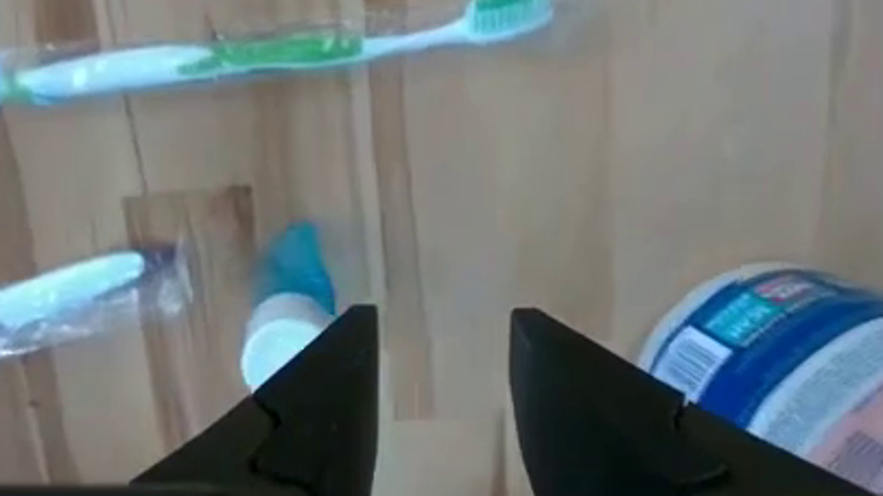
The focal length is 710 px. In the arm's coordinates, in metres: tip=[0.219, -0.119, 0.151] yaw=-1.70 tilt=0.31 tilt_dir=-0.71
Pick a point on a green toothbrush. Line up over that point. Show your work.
Green toothbrush: at (265, 44)
Where the gripper would land: (334, 240)
Offset right in the picture: about -0.024 m
Offset up in the picture: about 0.069 m
Picture right, in the arm's axes = (cos(yaw), sin(yaw)) = (cos(-1.70), sin(-1.70)) = (-0.129, -0.992)
Picture up, in the arm's axes = (-sin(yaw), cos(yaw)) = (0.992, -0.129)
Move = offset right * picture right + offset up * picture up = -0.024 * (-0.129, -0.992) + 0.069 * (0.992, -0.129) = (0.072, 0.015) m
Goal = tip + move = (0.219, -0.119) + (0.072, 0.015) = (0.291, -0.104) m
Length of the move = sqrt(0.072^2 + 0.015^2) = 0.074 m
Lined up before moving (within 0.02 m)? 0.074 >= 0.02, so no
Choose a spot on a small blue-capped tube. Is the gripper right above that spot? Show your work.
Small blue-capped tube: at (283, 298)
Where the gripper would land: (334, 240)
Offset right in the picture: about -0.022 m
Offset up in the picture: about -0.007 m
Picture right, in the arm's axes = (cos(yaw), sin(yaw)) = (cos(-1.70), sin(-1.70)) = (-0.129, -0.992)
Picture up, in the arm's axes = (-sin(yaw), cos(yaw)) = (0.992, -0.129)
Move = offset right * picture right + offset up * picture up = -0.022 * (-0.129, -0.992) + (-0.007) * (0.992, -0.129) = (-0.004, 0.023) m
Goal = tip + move = (0.219, -0.119) + (-0.004, 0.023) = (0.215, -0.096) m
Length of the move = sqrt((-0.004)^2 + 0.023^2) = 0.023 m
Lined up (within 0.02 m)? 0.023 >= 0.02, so no
